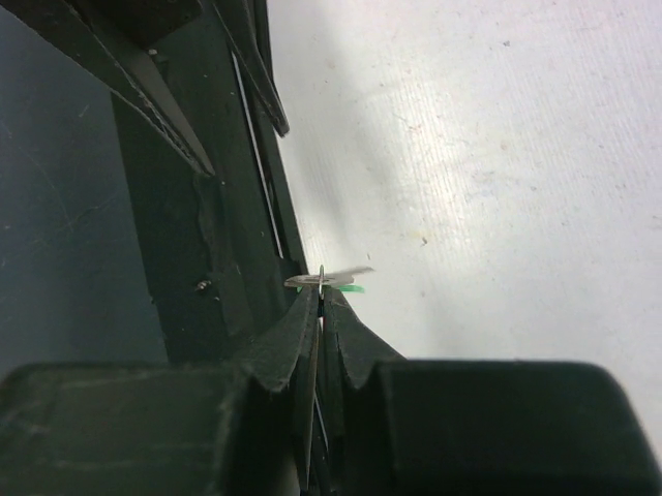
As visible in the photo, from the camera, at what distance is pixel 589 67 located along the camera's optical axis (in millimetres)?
342

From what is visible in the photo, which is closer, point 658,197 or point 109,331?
point 658,197

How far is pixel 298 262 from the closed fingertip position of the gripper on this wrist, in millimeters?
226

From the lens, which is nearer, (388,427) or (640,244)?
(388,427)

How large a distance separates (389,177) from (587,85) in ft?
0.598

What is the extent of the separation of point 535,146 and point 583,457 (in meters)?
0.367

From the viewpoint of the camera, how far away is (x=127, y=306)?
39.8 cm

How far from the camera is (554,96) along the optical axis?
0.345 m

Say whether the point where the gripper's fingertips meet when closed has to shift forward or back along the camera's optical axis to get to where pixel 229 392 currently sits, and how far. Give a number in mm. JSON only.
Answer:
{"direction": "back", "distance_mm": 113}

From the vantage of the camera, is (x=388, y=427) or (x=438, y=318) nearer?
(x=388, y=427)

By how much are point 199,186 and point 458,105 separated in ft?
0.827

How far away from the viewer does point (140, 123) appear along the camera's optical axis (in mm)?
410

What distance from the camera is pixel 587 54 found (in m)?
0.343

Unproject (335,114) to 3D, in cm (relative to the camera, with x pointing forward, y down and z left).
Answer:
(37.7, -12.3, -0.6)

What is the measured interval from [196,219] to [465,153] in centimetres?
25.6

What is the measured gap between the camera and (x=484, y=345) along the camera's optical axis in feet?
1.113

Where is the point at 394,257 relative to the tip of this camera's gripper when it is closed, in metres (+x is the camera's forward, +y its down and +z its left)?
(0.208, -0.009, -0.060)

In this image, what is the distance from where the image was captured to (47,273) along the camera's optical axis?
41.6cm

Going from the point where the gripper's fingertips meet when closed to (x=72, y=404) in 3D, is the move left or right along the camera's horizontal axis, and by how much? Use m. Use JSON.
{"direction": "left", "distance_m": 0.017}

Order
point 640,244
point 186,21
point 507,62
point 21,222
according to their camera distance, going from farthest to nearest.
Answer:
1. point 21,222
2. point 507,62
3. point 640,244
4. point 186,21

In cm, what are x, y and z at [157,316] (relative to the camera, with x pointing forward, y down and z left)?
(39.2, 6.8, 16.5)

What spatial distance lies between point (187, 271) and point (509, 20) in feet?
1.219

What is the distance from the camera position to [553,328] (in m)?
0.332

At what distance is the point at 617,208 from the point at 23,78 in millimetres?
598

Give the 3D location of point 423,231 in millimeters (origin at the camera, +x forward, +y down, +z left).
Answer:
(355, -13, -82)

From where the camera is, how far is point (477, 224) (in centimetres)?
34.8

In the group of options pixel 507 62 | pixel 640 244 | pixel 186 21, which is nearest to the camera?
pixel 186 21
